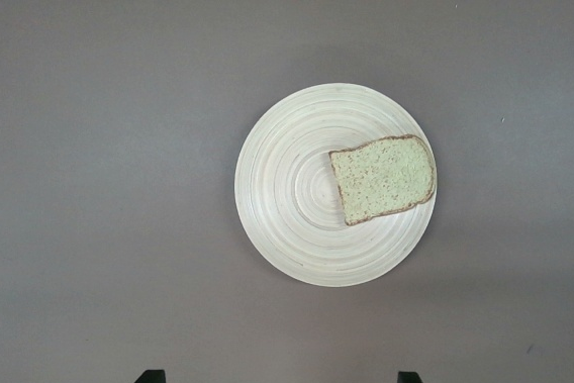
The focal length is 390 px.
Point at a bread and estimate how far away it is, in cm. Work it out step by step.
Location: (385, 176)
Edge pixels: (338, 189), (433, 164)
Size in the image = sqrt((433 - 338)**2 + (189 - 164)**2) = 98 px
Actual size ~ 14.1 cm
Depth = focal length * actual size / size in the image = 390 * 14.1 / 98 = 56.1 cm
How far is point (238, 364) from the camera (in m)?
0.686
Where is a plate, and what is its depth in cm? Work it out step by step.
Location: (288, 204)
Edge pixels: (324, 84), (343, 285)
Size in the image = sqrt((343 - 324)**2 + (285 - 84)**2) = 202 px
Actual size ~ 30.2 cm
Depth = focal length * actual size / size in the image = 390 * 30.2 / 202 = 58.3 cm
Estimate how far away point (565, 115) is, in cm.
59.2
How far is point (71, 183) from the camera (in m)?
0.645
